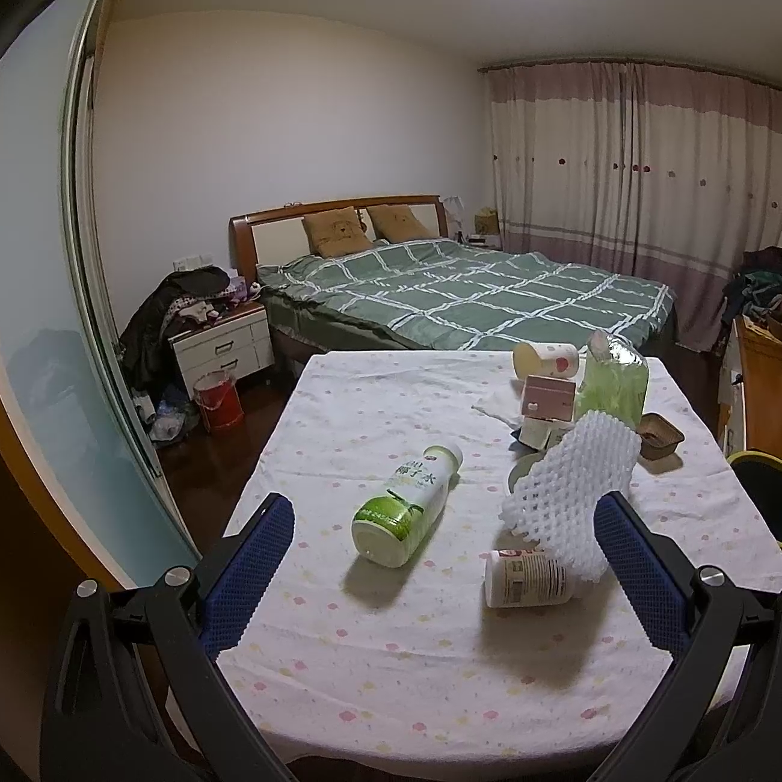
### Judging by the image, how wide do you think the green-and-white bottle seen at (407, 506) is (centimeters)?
5.9 centimeters

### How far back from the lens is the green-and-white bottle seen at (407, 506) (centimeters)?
29.9 centimeters

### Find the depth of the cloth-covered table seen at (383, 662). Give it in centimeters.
22.2 centimeters

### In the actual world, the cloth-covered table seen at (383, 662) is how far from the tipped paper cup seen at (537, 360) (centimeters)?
42.8 centimeters

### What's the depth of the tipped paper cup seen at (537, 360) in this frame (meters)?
0.518 meters

